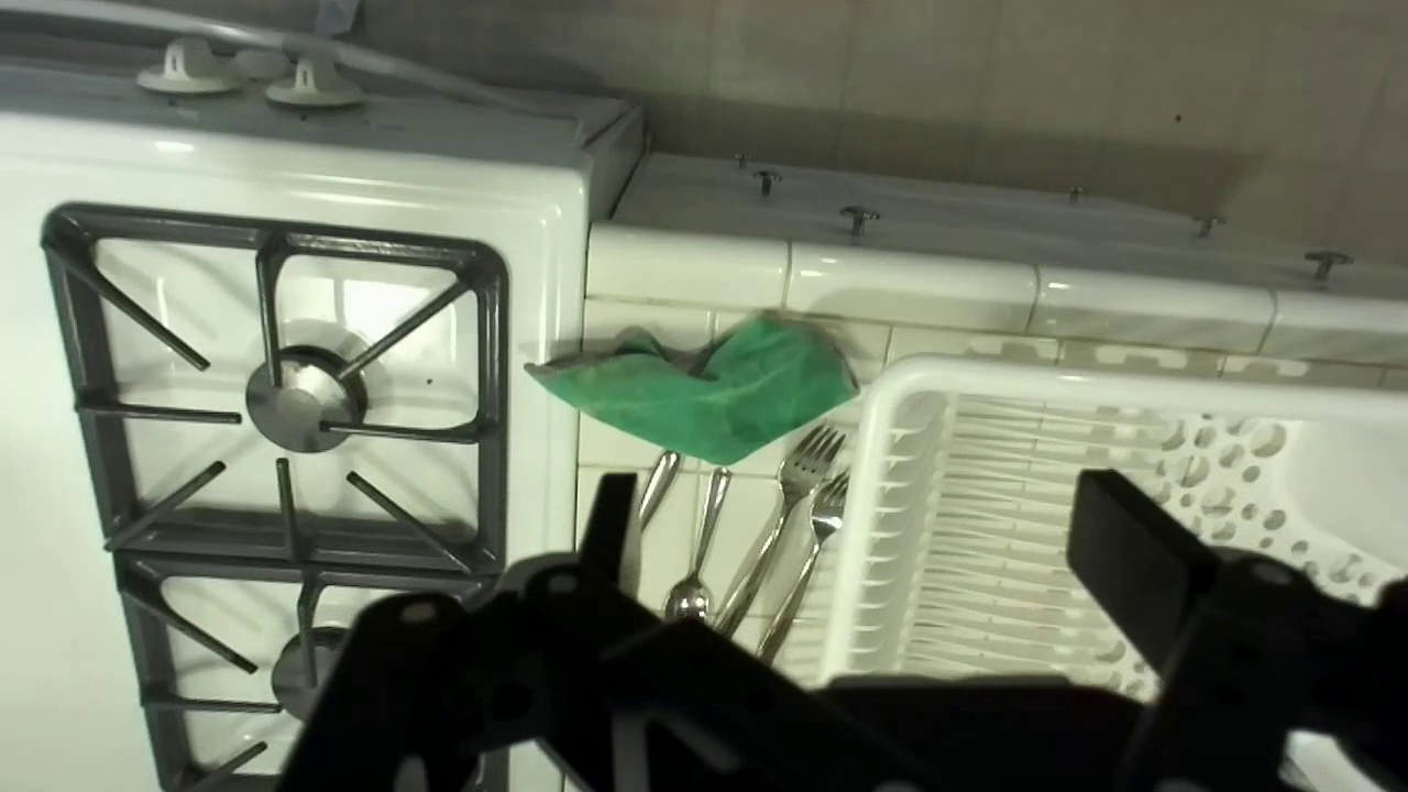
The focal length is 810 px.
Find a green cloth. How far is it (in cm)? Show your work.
Position in the image: (715, 396)
Opposite edges: (581, 410), (854, 374)
Size in pixels = sqrt((854 - 581)^2 + (410 - 374)^2) = 275 px
True size: about 16.3 cm
Distance = focal length * true size / size in pixels = 810 * 16.3 / 275 = 48.0 cm
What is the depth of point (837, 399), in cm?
49.2
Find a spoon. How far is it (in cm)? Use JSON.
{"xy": [691, 597], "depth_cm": 56.1}
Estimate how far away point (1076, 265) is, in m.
0.49
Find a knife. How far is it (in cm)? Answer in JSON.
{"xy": [656, 490], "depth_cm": 53.5}
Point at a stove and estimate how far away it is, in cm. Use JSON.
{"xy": [540, 331], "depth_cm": 49.6}
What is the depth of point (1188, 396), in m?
0.37
